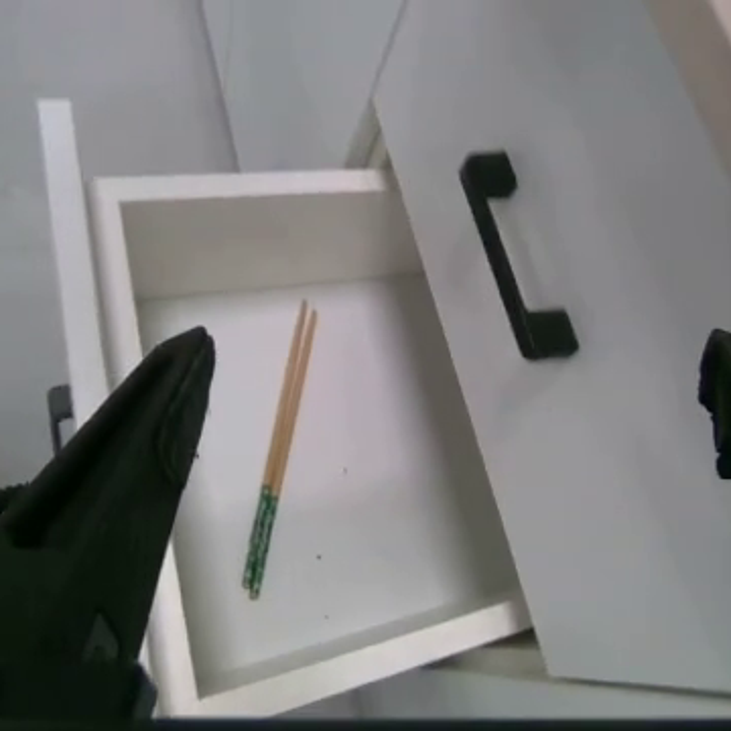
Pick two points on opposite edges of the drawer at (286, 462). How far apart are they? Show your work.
True span ≈ 31.7 cm
Edges: (204, 176), (351, 687)
Span in pixels = √((351 - 204)² + (687 - 176)²) = 532 px
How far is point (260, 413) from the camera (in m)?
0.515
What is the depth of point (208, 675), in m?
0.443
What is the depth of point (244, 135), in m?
0.845
